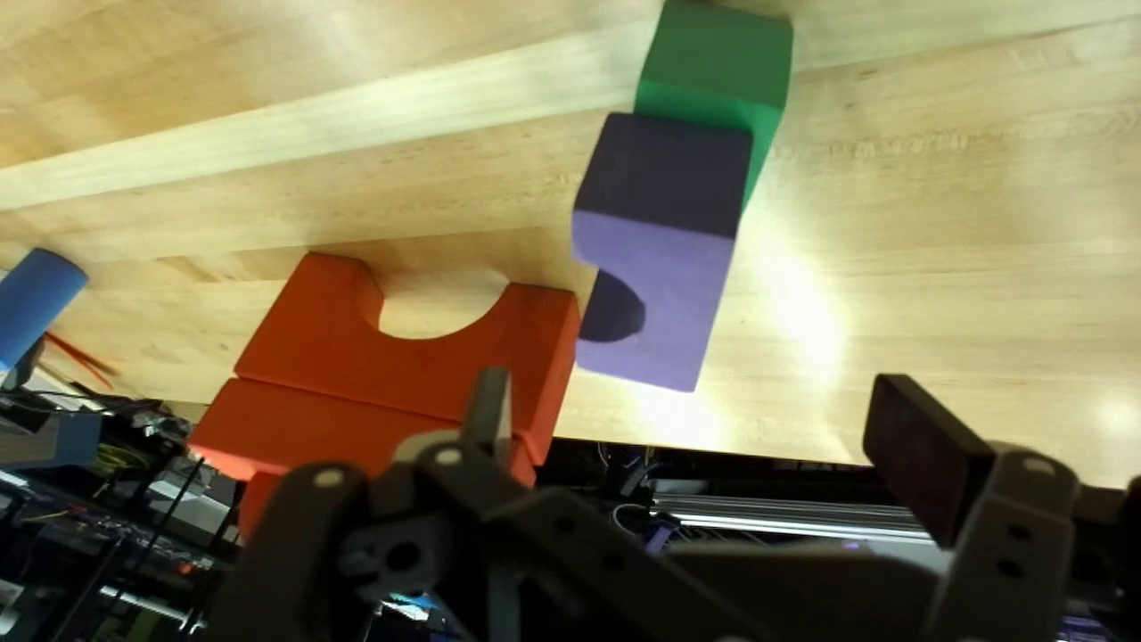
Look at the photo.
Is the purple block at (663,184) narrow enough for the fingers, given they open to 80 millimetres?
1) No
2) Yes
2
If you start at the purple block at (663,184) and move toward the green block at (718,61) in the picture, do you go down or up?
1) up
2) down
1
